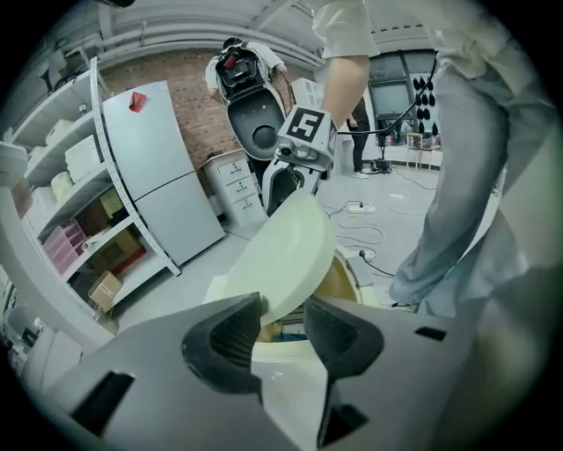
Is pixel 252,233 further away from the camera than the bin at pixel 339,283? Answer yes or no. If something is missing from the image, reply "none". yes
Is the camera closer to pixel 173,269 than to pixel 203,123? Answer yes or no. yes
